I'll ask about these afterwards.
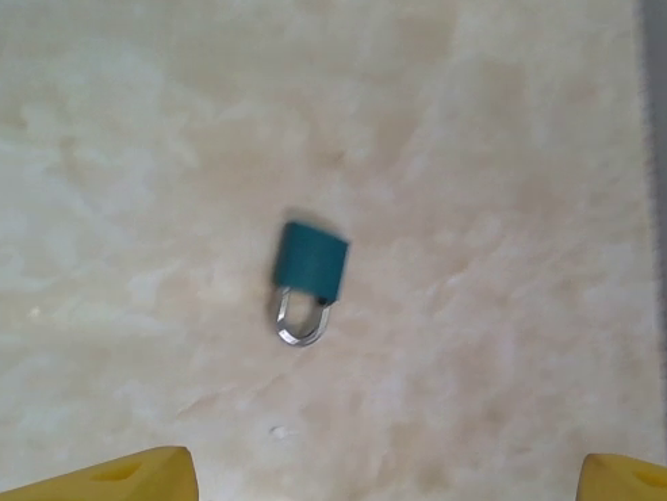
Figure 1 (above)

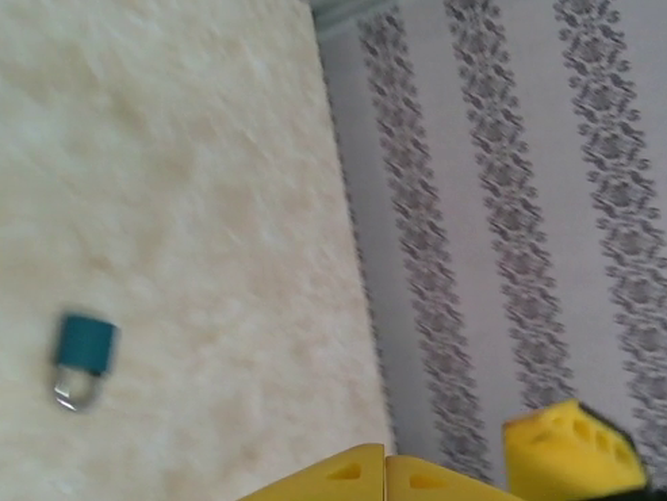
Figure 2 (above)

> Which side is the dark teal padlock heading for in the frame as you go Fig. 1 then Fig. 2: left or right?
left
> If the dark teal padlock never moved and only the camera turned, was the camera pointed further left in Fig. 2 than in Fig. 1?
no
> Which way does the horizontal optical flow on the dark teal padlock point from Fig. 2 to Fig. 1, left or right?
right
